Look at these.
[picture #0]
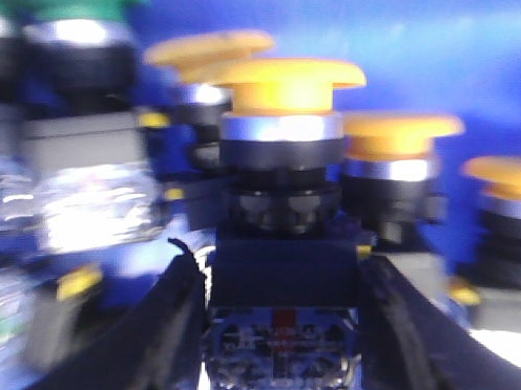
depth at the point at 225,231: 12.5 cm.
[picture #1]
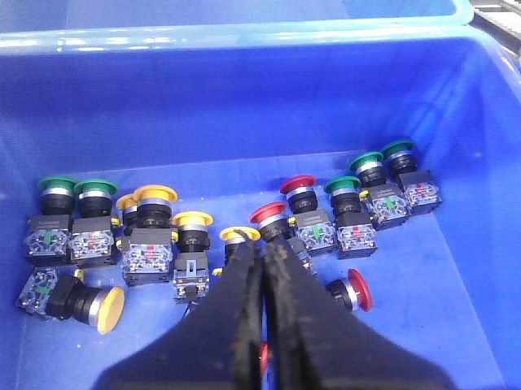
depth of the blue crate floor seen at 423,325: 36.3 cm.
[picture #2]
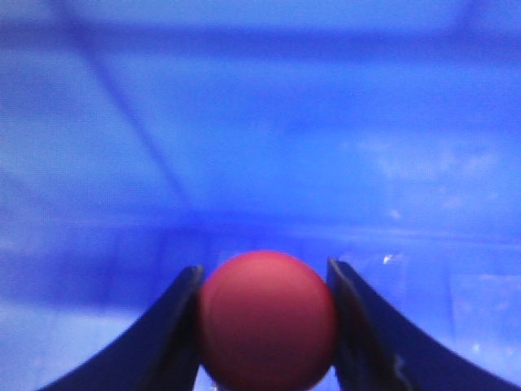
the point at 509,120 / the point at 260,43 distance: 6.6 cm.
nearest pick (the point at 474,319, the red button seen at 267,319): The red button seen at 267,319.
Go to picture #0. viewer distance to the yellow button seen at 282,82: 11.4 cm.
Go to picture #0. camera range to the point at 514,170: 16.4 cm.
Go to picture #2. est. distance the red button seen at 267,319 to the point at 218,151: 5.3 cm.
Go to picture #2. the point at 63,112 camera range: 11.2 cm.
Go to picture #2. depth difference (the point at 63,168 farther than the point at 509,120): 4.6 cm.
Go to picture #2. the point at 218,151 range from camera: 12.7 cm.
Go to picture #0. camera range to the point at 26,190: 17.3 cm.
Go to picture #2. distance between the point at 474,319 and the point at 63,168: 17.9 cm.
